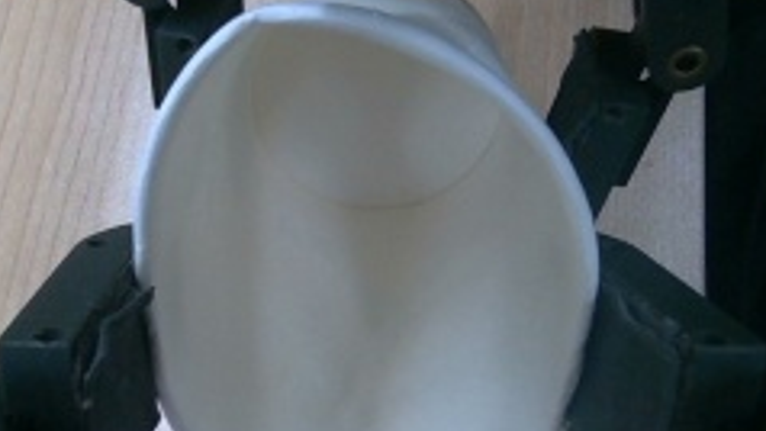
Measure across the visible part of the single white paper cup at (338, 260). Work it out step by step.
True span ≈ 5.6 cm
Opposite edges: (154, 296), (586, 212)
Span in the image = √((586 − 154)² + (296 − 212)²) = 440 px
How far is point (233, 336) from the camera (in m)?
0.109
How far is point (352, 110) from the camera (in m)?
0.141
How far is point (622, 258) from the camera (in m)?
0.094
